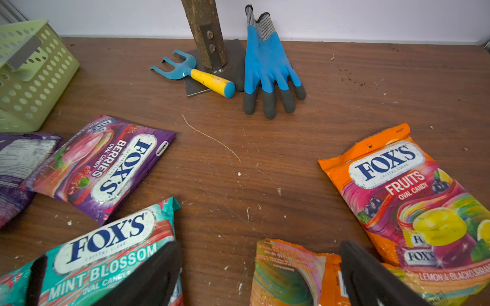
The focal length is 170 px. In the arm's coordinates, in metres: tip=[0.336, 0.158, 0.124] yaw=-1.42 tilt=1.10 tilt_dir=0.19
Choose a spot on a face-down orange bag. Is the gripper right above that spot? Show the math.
Face-down orange bag: at (287, 272)
Going straight down, the gripper lands at: (260, 268)
Gap right in the image ≈ 0.025 m
Gap up in the image ≈ -0.004 m
Image right, in the arm's axes = (cos(yaw), sin(yaw)) = (cos(-1.42), sin(-1.42)) = (0.150, -0.989)
Image up, in the arm's axes = (-sin(yaw), cos(yaw)) = (0.989, 0.150)
Move = gap right · image right + gap up · image up = 0.025 · (0.150, -0.989) + (-0.004) · (0.989, 0.150) = (0.000, -0.025) m
Target = tip + move = (0.336, 0.158) + (0.000, -0.025) = (0.336, 0.133) m
Distance to move = √(0.000² + (-0.025)²) = 0.025 m
Lined up (within 0.02 m)? 0.025 ≥ 0.02, so no
